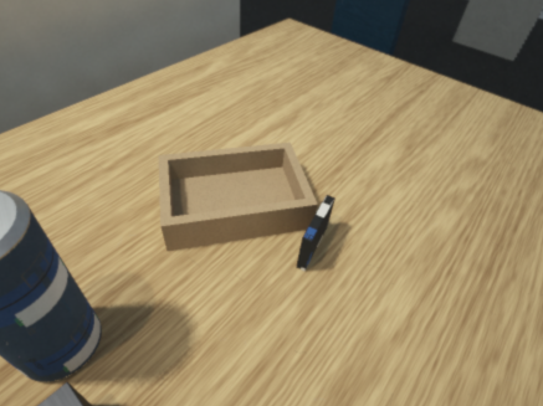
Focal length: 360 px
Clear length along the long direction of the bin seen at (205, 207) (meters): 0.118
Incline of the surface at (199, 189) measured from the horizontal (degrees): 0
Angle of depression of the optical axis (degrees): 47
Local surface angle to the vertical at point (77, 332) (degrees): 0
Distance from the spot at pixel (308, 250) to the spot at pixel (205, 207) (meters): 0.113
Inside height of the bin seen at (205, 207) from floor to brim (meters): 0.027
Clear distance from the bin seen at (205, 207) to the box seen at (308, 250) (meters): 0.004
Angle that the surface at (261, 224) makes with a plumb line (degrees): 0
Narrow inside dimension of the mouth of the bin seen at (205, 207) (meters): 0.073
